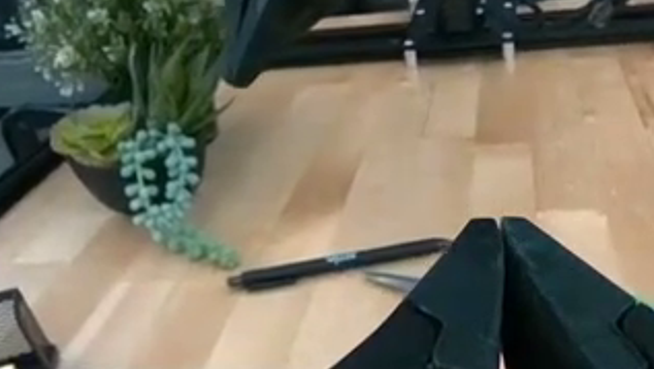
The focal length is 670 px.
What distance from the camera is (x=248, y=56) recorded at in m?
0.365

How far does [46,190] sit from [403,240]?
335mm

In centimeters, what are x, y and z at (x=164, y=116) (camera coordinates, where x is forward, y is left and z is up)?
(51.2, 11.7, 5.1)

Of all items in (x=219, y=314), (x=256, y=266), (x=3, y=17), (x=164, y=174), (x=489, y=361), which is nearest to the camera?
(x=489, y=361)

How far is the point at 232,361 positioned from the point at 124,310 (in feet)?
0.323

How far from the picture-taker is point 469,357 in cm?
6.2

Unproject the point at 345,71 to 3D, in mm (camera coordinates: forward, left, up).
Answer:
(739, -22, 126)

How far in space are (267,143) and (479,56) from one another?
25.6 centimetres

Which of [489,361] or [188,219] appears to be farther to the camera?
[188,219]

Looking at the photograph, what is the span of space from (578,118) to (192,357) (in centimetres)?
35.9

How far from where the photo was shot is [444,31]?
0.722m

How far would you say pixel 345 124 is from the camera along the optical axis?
2.036 feet

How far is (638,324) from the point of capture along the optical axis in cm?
6.6

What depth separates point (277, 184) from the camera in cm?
55.0

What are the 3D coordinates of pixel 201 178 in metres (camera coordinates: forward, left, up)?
(0.583, 0.102, 0.006)

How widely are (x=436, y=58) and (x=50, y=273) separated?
42.6cm

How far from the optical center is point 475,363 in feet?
0.201

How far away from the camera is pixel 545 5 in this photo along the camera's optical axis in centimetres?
72.9

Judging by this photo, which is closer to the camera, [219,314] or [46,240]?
[219,314]

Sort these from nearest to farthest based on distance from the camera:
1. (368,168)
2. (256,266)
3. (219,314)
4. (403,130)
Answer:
(219,314) < (256,266) < (368,168) < (403,130)

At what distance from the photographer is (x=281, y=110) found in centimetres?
67.4

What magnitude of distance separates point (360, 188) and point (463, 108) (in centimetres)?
14.9

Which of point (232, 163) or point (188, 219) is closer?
point (188, 219)
